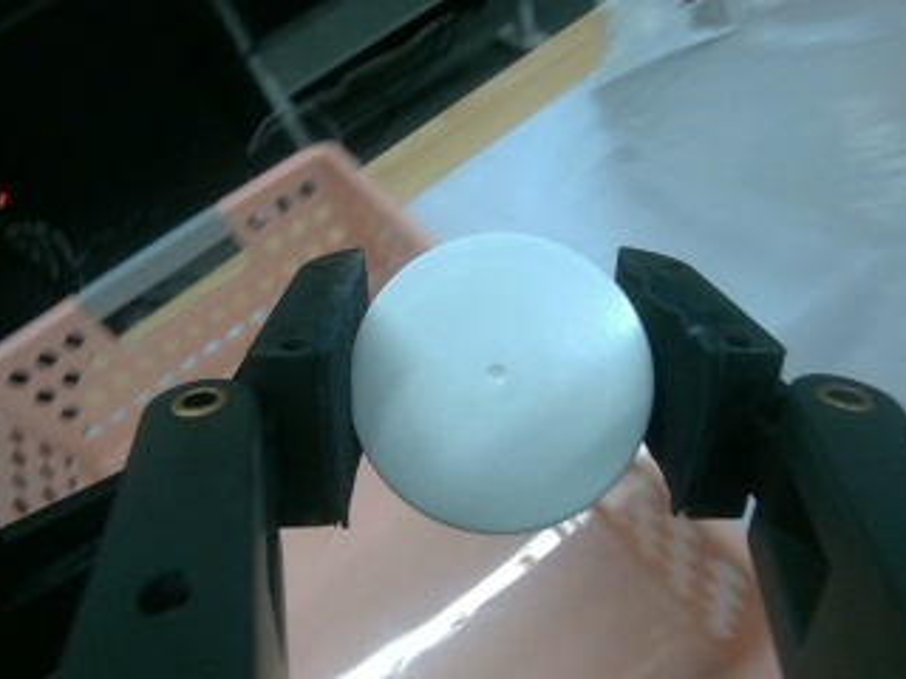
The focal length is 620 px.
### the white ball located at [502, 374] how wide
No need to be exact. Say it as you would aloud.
Four centimetres.

